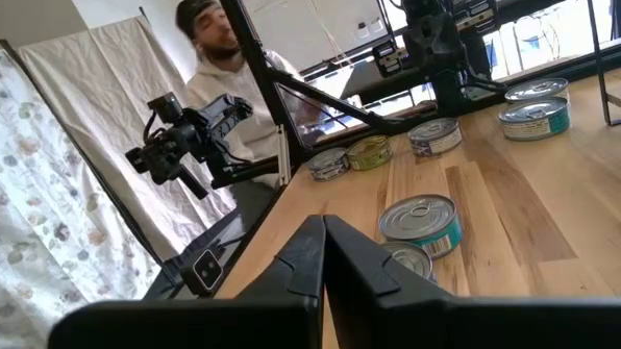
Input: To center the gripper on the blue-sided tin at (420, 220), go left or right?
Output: Right, as far as I can tell.
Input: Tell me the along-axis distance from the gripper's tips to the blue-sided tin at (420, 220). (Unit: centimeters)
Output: Something like 22.7 centimeters.
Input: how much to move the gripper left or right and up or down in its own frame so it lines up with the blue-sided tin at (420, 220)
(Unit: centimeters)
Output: It's 12.4 centimeters to the right and 12.3 centimeters down in the gripper's frame.
